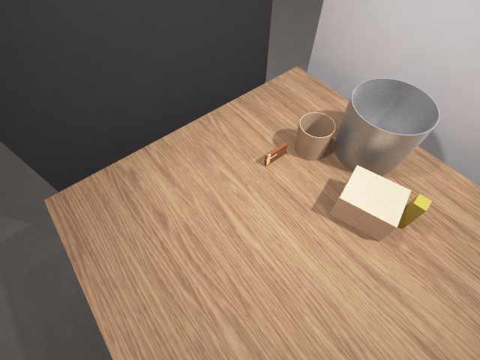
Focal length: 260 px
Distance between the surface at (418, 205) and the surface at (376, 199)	0.092 m
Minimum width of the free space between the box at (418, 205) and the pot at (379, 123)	0.116 m
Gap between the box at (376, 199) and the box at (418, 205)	0.010 m
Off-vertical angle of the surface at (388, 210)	90 deg
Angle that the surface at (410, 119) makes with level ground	88 deg
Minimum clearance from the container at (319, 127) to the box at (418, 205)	0.268 m
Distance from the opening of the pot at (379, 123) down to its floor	0.195 m
